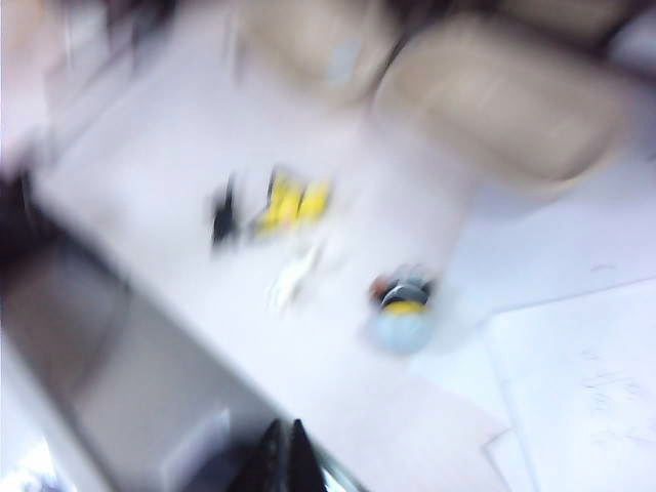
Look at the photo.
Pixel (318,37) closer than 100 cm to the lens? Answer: yes
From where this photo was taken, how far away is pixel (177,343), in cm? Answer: 38.2 cm
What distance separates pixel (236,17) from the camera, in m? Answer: 0.542 m
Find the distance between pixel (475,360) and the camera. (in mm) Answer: 315 mm
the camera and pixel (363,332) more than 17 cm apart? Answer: yes
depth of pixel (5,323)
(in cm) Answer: 43.2 cm
